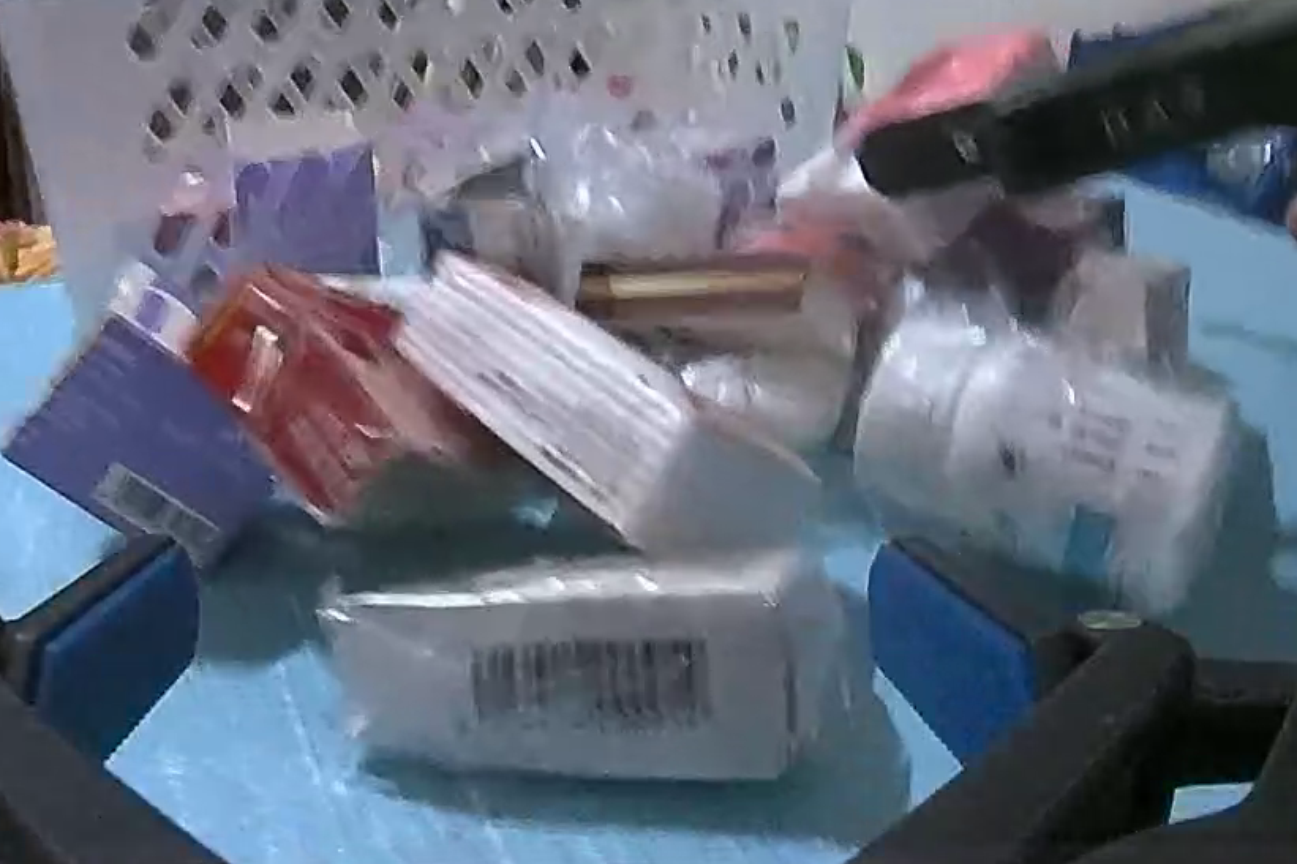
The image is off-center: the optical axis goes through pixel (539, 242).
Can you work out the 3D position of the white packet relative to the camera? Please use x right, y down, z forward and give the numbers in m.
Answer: 0.009, 0.055, 0.156
